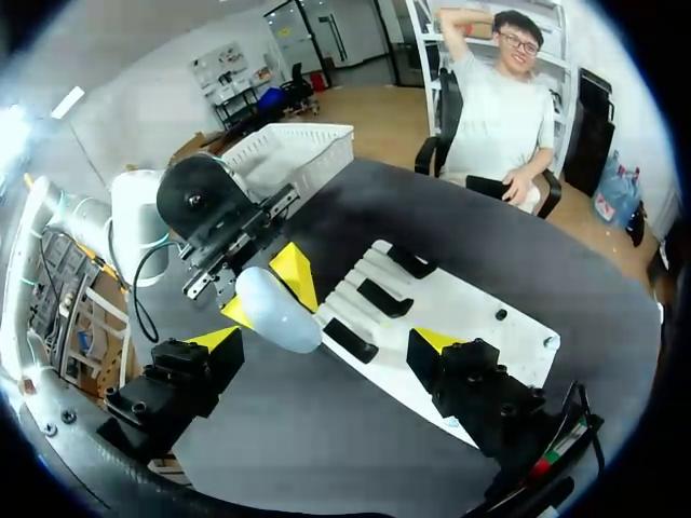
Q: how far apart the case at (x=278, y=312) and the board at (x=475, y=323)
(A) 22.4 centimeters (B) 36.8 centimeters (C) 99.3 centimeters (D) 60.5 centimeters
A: A
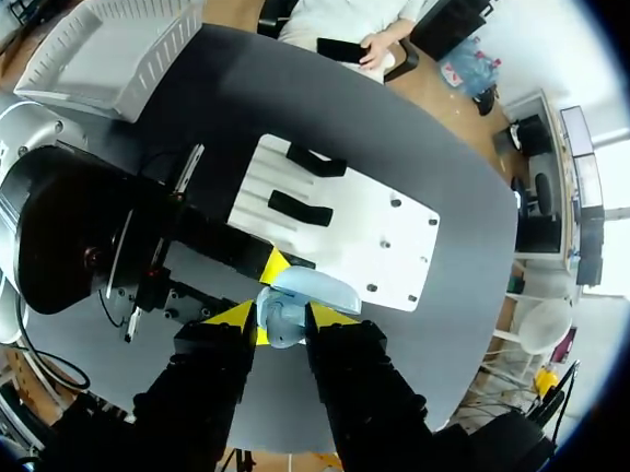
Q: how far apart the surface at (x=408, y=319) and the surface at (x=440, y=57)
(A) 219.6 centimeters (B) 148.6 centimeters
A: A
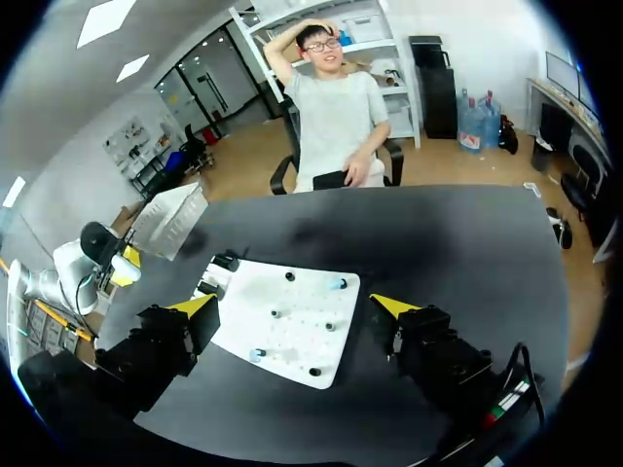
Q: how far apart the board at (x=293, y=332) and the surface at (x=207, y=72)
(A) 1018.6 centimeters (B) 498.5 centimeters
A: B
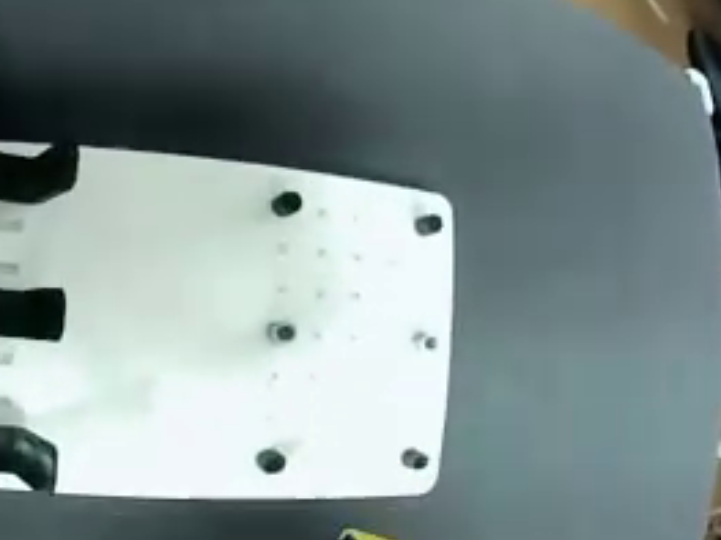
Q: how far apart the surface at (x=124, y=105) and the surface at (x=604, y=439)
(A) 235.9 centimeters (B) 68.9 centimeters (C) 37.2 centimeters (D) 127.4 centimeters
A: C
